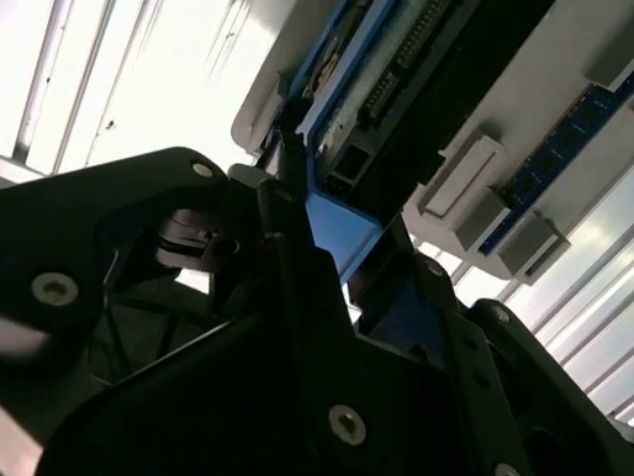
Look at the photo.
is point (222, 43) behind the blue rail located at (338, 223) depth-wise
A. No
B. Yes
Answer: B. Yes
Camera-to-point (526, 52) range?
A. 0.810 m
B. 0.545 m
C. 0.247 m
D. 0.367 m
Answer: C. 0.247 m
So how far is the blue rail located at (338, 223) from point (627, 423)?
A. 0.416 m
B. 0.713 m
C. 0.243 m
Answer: A. 0.416 m
